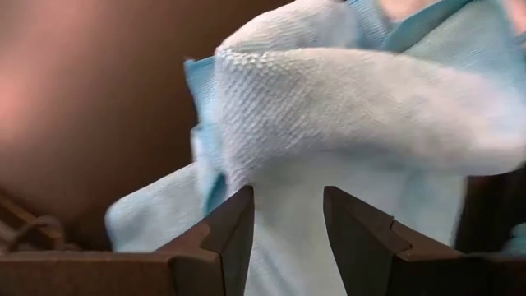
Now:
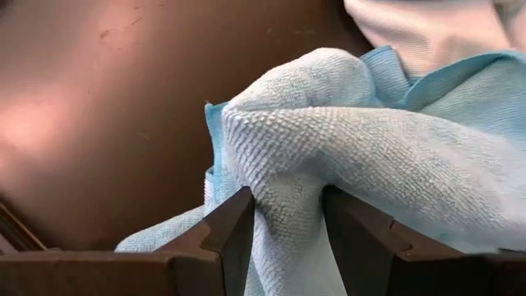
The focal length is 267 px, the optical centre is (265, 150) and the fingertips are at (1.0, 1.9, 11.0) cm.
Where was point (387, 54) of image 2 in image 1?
[366, 1]
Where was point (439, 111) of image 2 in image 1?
[417, 54]
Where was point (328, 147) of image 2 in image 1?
[316, 91]
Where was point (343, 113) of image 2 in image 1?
[331, 55]
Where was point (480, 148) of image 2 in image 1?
[455, 86]
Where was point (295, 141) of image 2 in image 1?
[284, 86]
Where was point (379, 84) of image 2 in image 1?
[360, 31]
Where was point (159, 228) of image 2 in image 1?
[151, 188]
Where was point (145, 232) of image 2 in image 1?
[138, 193]
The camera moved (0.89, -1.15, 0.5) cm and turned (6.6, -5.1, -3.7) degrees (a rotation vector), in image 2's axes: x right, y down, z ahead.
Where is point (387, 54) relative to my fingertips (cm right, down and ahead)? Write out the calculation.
Match in image 1: (366, 1)
Lens distortion: small, but the parallax is too slight for a reliable depth
Depth ≈ 19.1 cm
Right of the camera = (x - centre x) * depth / focal length = (387 - 265) * 19.1 / 267 = 8.7 cm
Down from the camera = (y - centre y) * depth / focal length = (54 - 150) * 19.1 / 267 = -6.9 cm
From the fingertips = (right, down, depth) - fingertips = (8.7, -6.9, 19.1) - (1.0, 1.9, 11.0) = (7.7, -8.8, 8.1) cm
Between the fingers? no
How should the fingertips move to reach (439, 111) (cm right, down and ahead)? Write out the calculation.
Match in image 1: (417, 54)
Lens distortion: small
Corrected for the turn = (417, 54) rotated by (-6.6, 5.1, 3.7) degrees = (450, 94)
Disparity in y = 94 - 111 = -17 px
Pixels from centre = 94 - 150 = -56 px
Depth = (focal length * move down - pixels from centre * move ahead) / disparity = (267 * (-1.15) - (-56) * 0.5) / (-17) = (-307.05 - (-28)) / (-17) = -279.05 / (-17) = 16.4 cm
Right of the camera = (x - centre x) * depth / focal length = (439 - 265) * 16.4 / 267 = 10.7 cm
Down from the camera = (y - centre y) * depth / focal length = (111 - 150) * 16.4 / 267 = -2.4 cm
From the fingertips = (right, down, depth) - fingertips = (10.7, -2.4, 16.4) - (1.0, 1.9, 11.0) = (9.7, -4.3, 5.4) cm
Between the fingers? no
